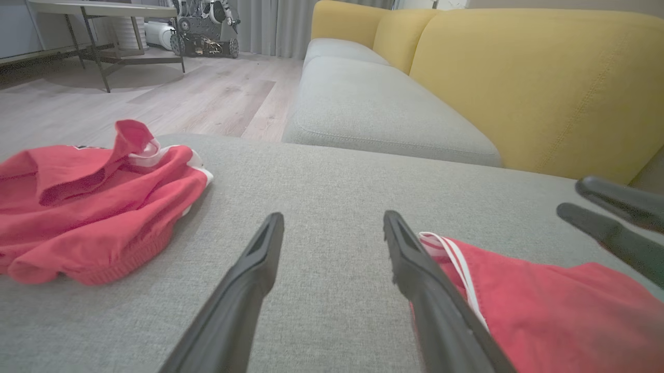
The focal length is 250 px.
For point (71, 334) and point (291, 14), whose distance to the camera is larger? Tell me briefly.
=> Point (291, 14).
If I'm looking through this camera, how far away is the striped hem at pixel (468, 281)? Tell me briefly.
=> Estimated at 7.2 inches.
Order the yellow backrest at pixel (519, 78) and point (495, 319) by distance to the camera: which is closest? Answer in a sentence.
=> I'd say point (495, 319).
depth from camera for point (179, 107)
Answer in a sentence.
=> I'd say 57.4 inches.
Distance of point (121, 203) from the lens? Answer in a sentence.
=> It's roughly 8.0 inches from the lens.
Point (139, 318) is it farther from camera than point (250, 195)? True or false?
=> false
What distance separates the yellow backrest at pixel (519, 78) from the striped hem at pixel (468, 281)? Answer in a sentence.
=> My estimate is 28.6 inches.
